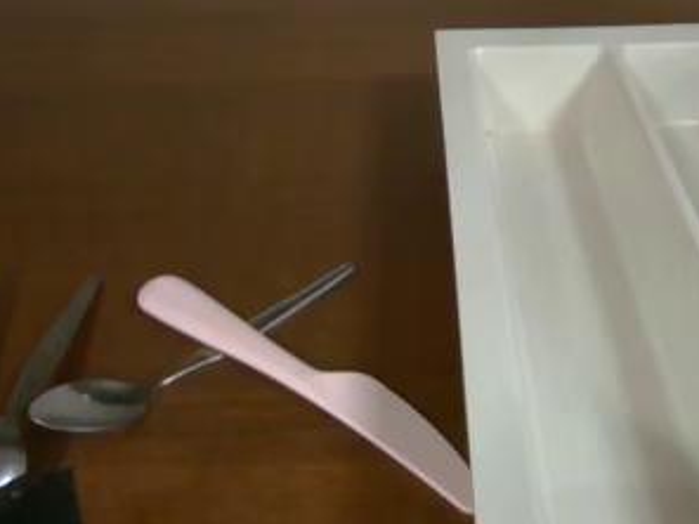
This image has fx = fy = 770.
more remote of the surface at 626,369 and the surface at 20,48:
The surface at 20,48
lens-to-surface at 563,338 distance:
311 millimetres
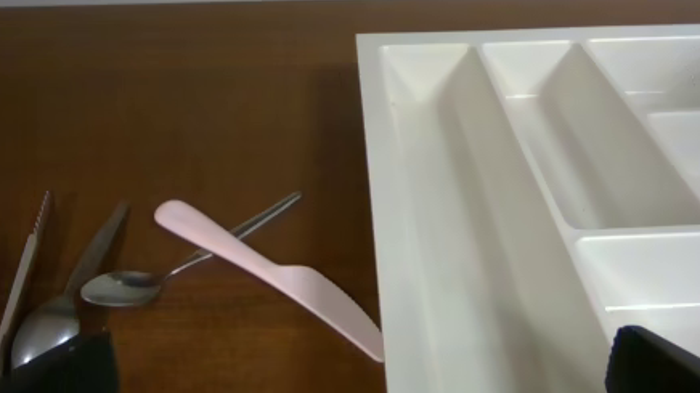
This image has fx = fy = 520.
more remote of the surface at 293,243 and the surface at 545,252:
The surface at 293,243
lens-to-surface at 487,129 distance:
359 millimetres
